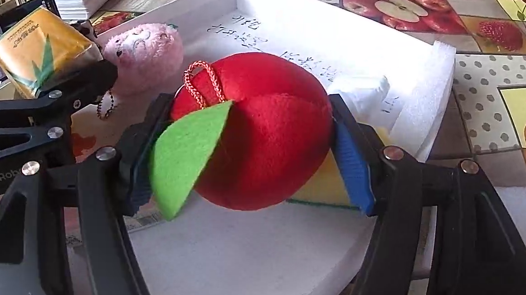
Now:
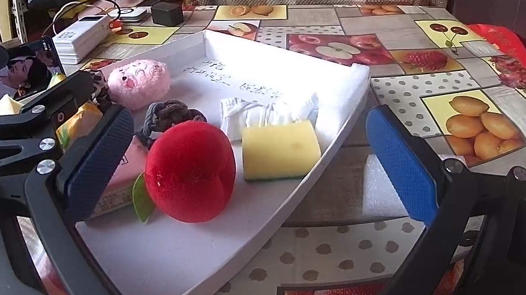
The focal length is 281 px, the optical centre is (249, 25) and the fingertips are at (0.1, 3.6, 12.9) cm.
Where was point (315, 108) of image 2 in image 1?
[386, 100]
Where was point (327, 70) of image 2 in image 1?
[397, 45]
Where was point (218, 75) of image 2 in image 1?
[251, 38]
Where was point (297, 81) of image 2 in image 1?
[359, 56]
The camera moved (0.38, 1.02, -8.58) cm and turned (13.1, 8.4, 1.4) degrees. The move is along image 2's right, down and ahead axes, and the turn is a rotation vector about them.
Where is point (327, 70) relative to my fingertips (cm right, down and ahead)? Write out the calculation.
Match in image 1: (397, 45)
Lens distortion: large, but it has little effect on this depth
With the camera's turn undone = (397, 45) rotated by (-13.1, -8.4, -1.4) degrees = (354, 105)
Parallax in y = 105 - 70 = 35 px
Pixels from centre = 105 - 25 = 80 px
Depth = (focal length * move down - pixels from centre * move ahead) / parallax = (281 * 1.02 - 80 * (-8.58)) / 35 = (286.62 - (-686.4)) / 35 = 973.02 / 35 = 27.8 cm
Right of the camera ≈ 8.0 cm
Down from the camera ≈ 4.6 cm
From the fingertips = (right, down, depth) - fingertips = (8.0, 4.6, 27.8) - (0.1, 3.6, 12.9) = (7.9, 1.0, 14.9) cm
Would the fingertips close on that exact spot? no
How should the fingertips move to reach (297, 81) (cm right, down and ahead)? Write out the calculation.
Match in image 1: (359, 56)
Lens distortion: small
With the camera's turn undone = (359, 56) rotated by (-13.1, -8.4, -1.4) degrees = (319, 119)
Parallax in y = 119 - 81 = 38 px
Pixels from centre = 119 - 25 = 94 px
Depth = (focal length * move down - pixels from centre * move ahead) / parallax = (281 * 1.02 - 94 * (-8.58)) / 38 = (286.62 - (-806.52)) / 38 = 1093.14 / 38 = 28.8 cm
Right of the camera ≈ 5.0 cm
Down from the camera ≈ 5.9 cm
From the fingertips = (right, down, depth) - fingertips = (5.0, 5.9, 28.8) - (0.1, 3.6, 12.9) = (4.9, 2.3, 15.9) cm
Would the fingertips close on that exact spot? no
